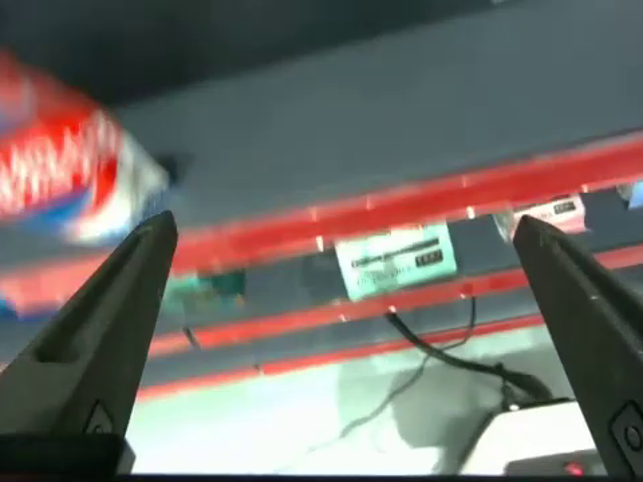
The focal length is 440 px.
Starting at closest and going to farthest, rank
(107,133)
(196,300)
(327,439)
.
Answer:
1. (107,133)
2. (196,300)
3. (327,439)

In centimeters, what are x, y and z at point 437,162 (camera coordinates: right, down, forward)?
(8.6, -5.8, 32.8)

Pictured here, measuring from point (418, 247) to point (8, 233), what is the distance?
524 millimetres

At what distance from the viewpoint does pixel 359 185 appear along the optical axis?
0.333 m

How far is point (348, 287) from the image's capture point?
2.298ft

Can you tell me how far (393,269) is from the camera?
2.269 feet

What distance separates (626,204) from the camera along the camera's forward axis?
706 mm

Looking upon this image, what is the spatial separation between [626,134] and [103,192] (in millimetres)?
364

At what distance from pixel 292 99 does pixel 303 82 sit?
0.019m

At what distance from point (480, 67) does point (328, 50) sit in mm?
127

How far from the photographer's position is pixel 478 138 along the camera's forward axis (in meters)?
0.327

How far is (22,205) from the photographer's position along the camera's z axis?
0.932ft

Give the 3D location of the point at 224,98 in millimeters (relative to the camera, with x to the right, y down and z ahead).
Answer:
(-85, -125, 386)

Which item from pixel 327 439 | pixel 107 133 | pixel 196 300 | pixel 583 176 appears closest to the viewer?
pixel 107 133

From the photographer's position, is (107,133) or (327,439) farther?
(327,439)

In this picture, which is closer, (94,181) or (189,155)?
(94,181)

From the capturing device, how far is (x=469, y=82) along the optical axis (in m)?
0.346

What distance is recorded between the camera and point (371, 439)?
3.511 feet

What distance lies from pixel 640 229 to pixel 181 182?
0.705 m

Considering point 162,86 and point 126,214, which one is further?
point 162,86

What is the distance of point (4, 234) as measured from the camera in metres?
0.382

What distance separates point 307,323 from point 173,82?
1.561ft

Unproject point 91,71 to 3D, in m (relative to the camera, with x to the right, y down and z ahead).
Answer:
(-0.225, -0.166, 0.426)
